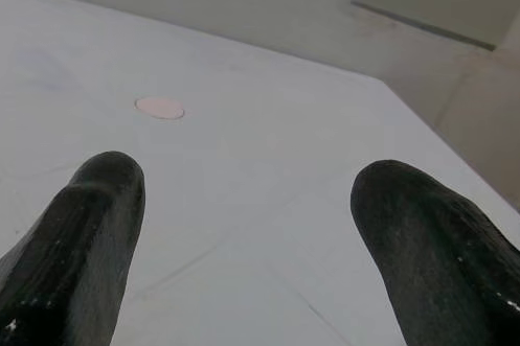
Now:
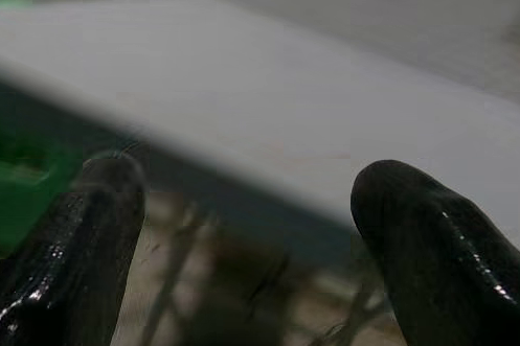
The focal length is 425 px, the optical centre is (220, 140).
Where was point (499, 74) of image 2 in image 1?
[352, 45]
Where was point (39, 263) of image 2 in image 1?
on the gripper
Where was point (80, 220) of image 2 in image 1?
on the gripper
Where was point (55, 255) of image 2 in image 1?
on the gripper
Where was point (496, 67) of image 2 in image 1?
[348, 38]
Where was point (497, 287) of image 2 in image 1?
on the gripper
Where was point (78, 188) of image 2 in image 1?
on the gripper
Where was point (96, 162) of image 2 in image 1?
on the gripper
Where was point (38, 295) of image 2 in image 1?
on the gripper
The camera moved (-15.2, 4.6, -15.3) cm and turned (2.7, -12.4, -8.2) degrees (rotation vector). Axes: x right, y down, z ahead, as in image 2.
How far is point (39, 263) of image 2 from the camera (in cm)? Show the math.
In image 1: it moves with the camera, so can't triangulate
Depth by eye ≈ 6.0 cm
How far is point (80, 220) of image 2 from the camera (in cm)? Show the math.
In image 1: it moves with the camera, so can't triangulate
Depth by eye ≈ 6.8 cm
